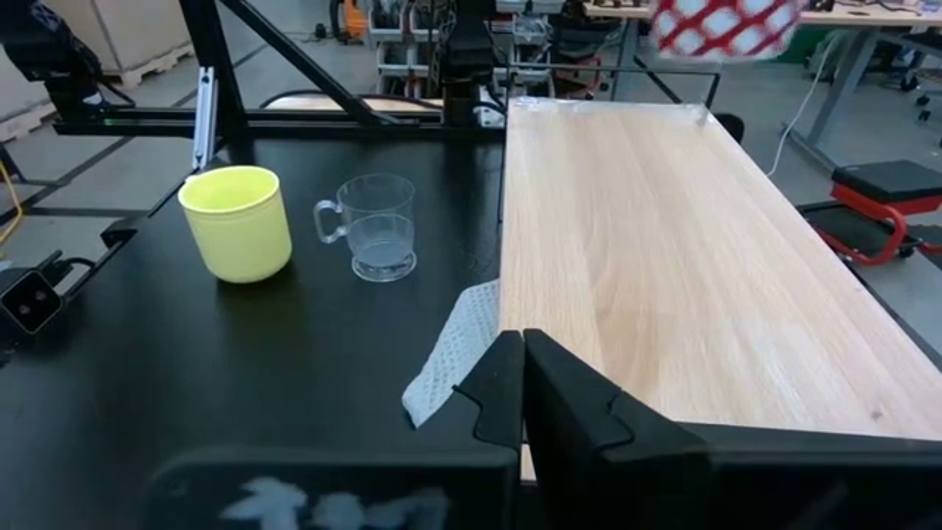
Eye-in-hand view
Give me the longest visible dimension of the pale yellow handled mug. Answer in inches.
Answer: About 4in.
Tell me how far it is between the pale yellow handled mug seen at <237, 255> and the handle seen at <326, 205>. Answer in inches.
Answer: Just about 4in.
